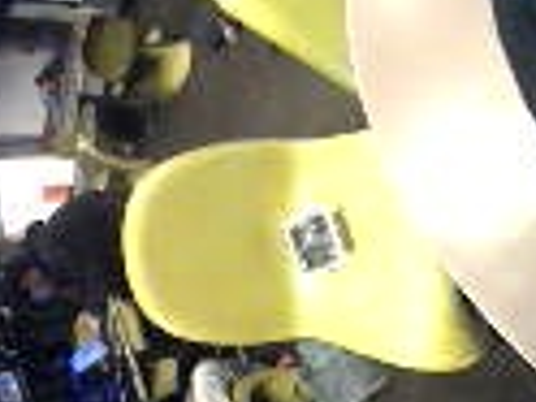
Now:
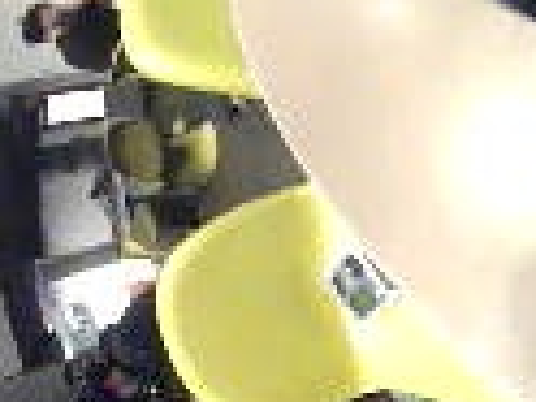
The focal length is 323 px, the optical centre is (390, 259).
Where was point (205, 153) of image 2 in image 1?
[174, 71]
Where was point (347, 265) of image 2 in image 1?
[313, 222]
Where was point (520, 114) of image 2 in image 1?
[525, 178]
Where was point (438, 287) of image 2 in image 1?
[453, 246]
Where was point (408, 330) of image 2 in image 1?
[351, 290]
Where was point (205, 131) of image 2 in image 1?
[182, 49]
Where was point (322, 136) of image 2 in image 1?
[403, 137]
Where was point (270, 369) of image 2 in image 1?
[218, 297]
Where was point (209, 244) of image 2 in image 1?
[189, 172]
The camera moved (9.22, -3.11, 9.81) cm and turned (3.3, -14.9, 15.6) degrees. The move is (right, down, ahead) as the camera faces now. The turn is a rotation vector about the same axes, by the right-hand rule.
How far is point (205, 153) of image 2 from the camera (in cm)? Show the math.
In image 1: (174, 71)
Lens distortion: too large to triangulate
Depth by eye ≈ 231.8 cm
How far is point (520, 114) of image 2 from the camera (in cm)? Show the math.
In image 1: (525, 178)
Lens distortion: too large to triangulate
Depth by eye ≈ 10.0 cm
